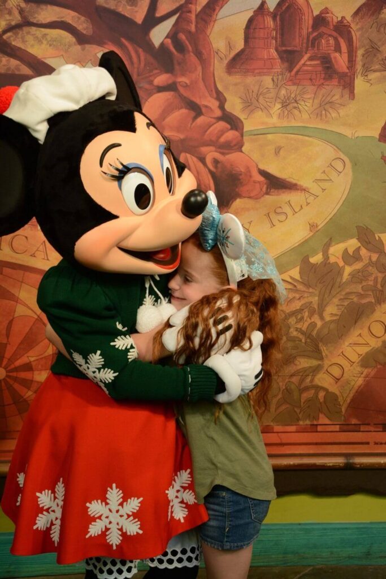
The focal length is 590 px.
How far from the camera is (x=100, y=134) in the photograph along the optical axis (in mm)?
1144

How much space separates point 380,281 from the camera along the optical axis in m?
2.08

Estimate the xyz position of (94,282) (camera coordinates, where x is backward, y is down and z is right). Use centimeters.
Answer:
(-120, -1, -20)

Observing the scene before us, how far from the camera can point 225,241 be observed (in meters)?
1.27

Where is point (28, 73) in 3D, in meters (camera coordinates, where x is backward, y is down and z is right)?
(-1.89, -0.69, -0.53)

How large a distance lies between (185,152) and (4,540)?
146cm

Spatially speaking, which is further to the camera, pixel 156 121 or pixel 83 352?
pixel 156 121

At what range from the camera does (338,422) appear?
2.10 metres

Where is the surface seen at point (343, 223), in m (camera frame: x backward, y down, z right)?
(-2.04, -0.23, 0.52)

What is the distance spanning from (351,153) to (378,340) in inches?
26.1

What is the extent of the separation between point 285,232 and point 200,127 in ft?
1.49

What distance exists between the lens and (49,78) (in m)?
1.16

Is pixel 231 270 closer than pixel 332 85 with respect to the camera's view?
Yes

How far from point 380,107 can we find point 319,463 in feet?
4.08

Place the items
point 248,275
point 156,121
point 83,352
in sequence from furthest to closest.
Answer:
point 156,121
point 248,275
point 83,352

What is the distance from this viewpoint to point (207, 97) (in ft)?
6.43

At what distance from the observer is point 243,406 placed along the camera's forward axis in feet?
4.44

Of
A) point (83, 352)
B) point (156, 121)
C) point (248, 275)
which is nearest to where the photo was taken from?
point (83, 352)

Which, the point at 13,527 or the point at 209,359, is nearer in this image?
the point at 209,359

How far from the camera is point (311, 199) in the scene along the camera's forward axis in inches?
79.8

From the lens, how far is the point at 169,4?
1907 millimetres

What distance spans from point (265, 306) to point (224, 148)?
78cm

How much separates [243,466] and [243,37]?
1.39 meters
